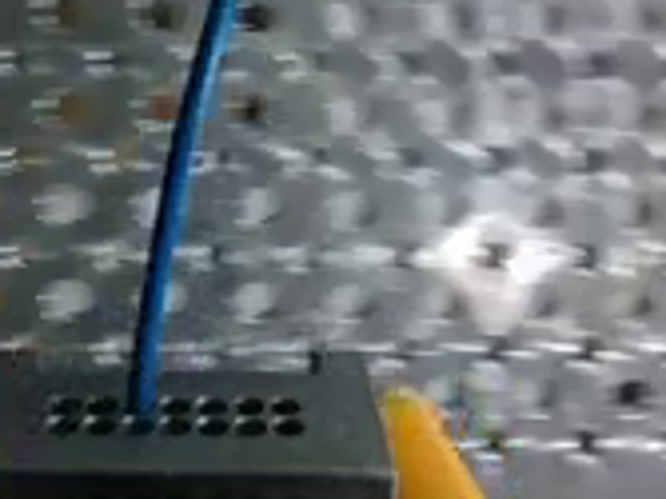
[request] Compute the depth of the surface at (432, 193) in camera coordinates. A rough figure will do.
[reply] 258 millimeters
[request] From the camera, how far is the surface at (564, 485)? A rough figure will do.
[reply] 268 millimeters
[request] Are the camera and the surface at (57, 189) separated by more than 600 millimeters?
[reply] no
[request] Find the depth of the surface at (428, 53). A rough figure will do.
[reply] 256 millimeters
